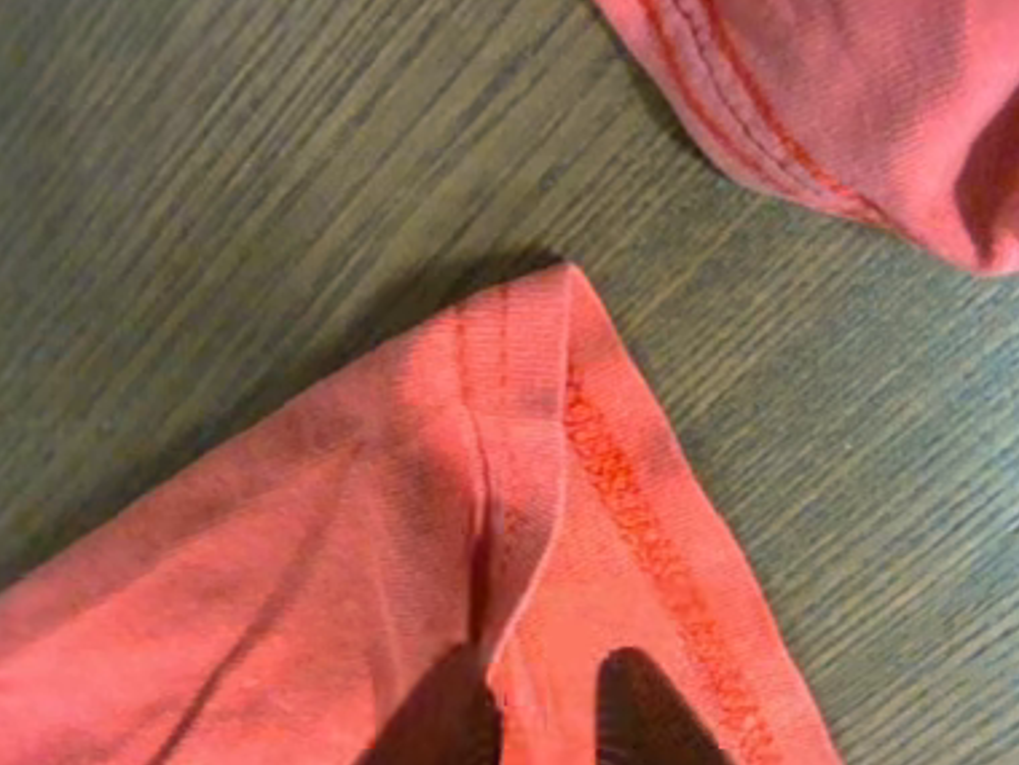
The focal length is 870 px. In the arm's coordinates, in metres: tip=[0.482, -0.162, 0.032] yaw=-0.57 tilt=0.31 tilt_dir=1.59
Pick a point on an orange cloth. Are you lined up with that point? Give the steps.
Orange cloth: pixel (459, 503)
Going straight down, the gripper lands at: (579, 569)
Error right in the picture: about -0.017 m
Error up in the picture: about 0.010 m
Picture right, in the arm's axes = (cos(yaw), sin(yaw)) = (cos(-0.57), sin(-0.57)) = (0.842, -0.540)
Picture up, in the arm's axes = (-sin(yaw), cos(yaw)) = (0.540, 0.842)
Move = error right * picture right + error up * picture up = -0.017 * (0.842, -0.540) + 0.010 * (0.540, 0.842) = (-0.009, 0.018) m
Target = tip + move = (0.482, -0.162) + (-0.009, 0.018) = (0.473, -0.144) m
Distance to move = sqrt((-0.009)^2 + 0.018^2) = 0.02012 m
Lined up (within 0.02 m)? 0.02012 >= 0.02, so no
